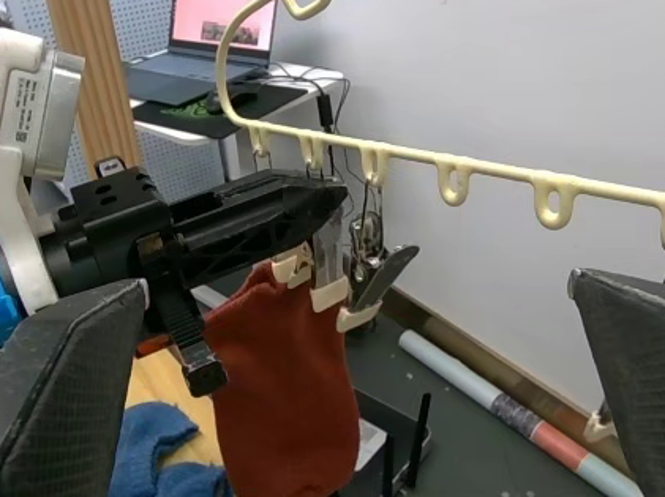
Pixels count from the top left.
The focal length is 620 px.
The camera's distance to the red sock at pixel (285, 390) comes out to 333 mm.
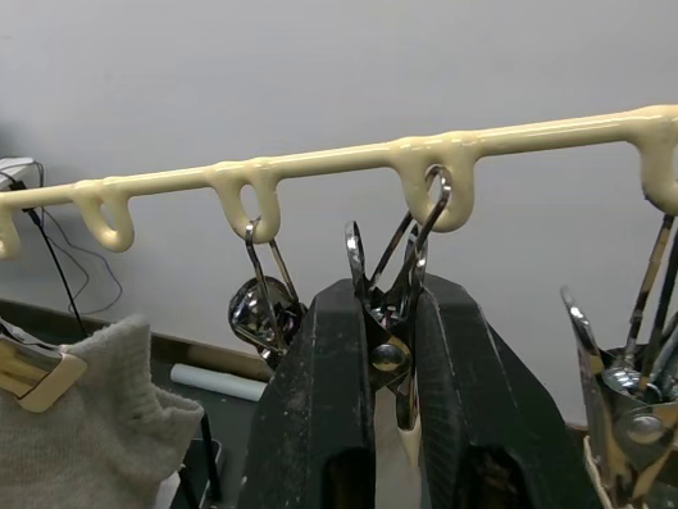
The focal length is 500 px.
The camera's distance to the surface at (486, 360) comes out to 71 mm.
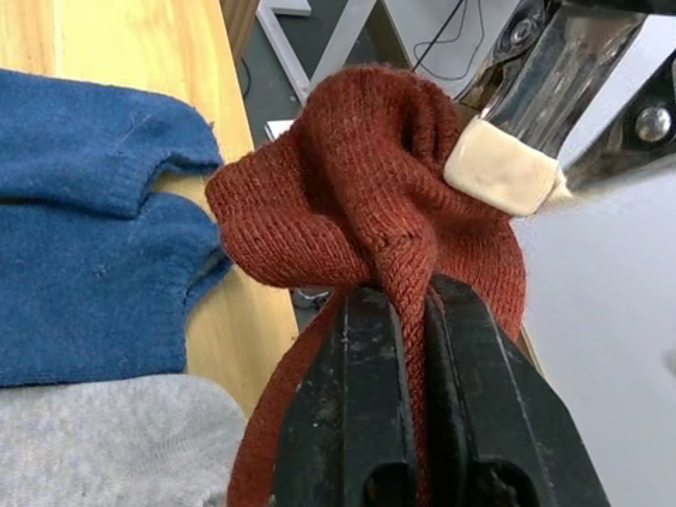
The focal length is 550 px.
The camera's distance to the bunched rust red sock at pixel (357, 188) comes out to 96 mm.
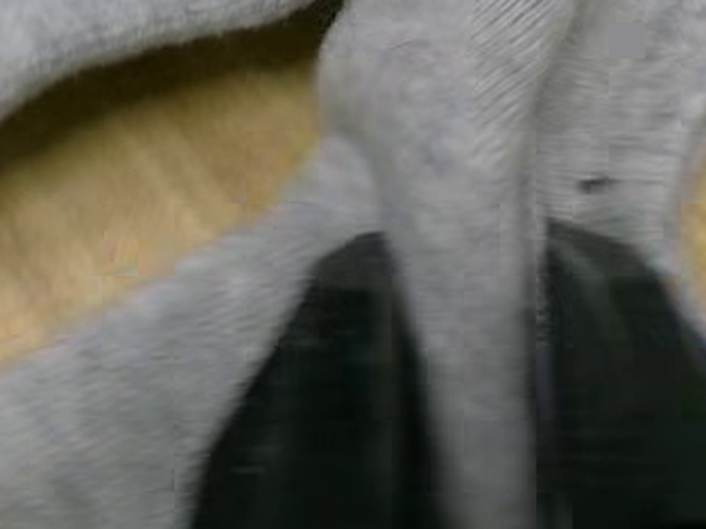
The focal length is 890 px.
The camera's distance to the grey sock at pixel (528, 75) comes out to 102 mm.
